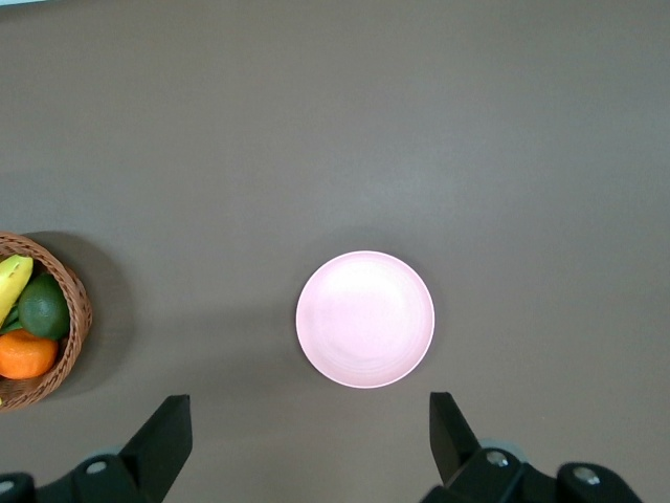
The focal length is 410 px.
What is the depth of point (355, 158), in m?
0.591
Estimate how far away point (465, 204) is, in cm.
59.1
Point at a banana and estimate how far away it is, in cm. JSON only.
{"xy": [15, 267], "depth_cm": 51.6}
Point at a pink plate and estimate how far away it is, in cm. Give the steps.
Pixel: (366, 314)
Edge pixels: (296, 319), (433, 319)
Span in pixels = 433 - 296 = 137 px
Real span: about 19.5 cm
Distance from the camera = focal length * real span / span in pixels = 410 * 19.5 / 137 = 58.4 cm
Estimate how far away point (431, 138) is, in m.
0.588
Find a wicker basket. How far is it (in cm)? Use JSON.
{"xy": [17, 393], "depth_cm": 54.5}
